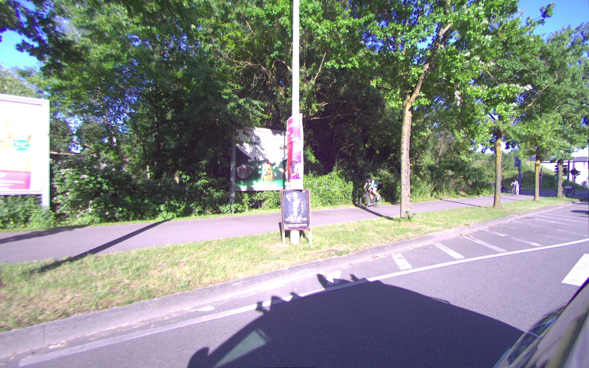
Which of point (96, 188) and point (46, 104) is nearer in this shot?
point (96, 188)

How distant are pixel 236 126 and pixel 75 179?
20.5 ft

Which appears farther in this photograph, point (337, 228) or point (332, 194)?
point (332, 194)

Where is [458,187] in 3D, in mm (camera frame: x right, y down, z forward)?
(14525, 608, 26332)

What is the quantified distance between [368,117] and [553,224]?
32.6 ft

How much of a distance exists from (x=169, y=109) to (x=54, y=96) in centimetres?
385

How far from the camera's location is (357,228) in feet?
28.9

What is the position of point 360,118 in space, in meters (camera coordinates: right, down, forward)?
(4.32, -3.66, 18.70)

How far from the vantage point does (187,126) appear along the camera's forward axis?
456 inches

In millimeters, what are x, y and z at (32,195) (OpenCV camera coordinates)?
(-8104, 452, 9571)

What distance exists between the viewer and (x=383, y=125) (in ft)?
60.2

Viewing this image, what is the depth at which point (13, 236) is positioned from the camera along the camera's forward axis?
21.7 ft

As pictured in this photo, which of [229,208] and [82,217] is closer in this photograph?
[82,217]

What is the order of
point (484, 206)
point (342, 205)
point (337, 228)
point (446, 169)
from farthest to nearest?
point (446, 169)
point (484, 206)
point (342, 205)
point (337, 228)

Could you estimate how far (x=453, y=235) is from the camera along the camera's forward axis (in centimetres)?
857

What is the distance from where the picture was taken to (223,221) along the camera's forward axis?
939 centimetres

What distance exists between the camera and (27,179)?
30.4 feet

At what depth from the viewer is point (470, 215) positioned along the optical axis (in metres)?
12.3

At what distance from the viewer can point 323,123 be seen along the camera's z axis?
18940 mm

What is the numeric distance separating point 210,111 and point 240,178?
3811mm

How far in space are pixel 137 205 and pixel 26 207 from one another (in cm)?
300

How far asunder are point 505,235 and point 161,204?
1104 cm

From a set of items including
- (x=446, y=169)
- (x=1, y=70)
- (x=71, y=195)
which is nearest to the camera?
(x=1, y=70)
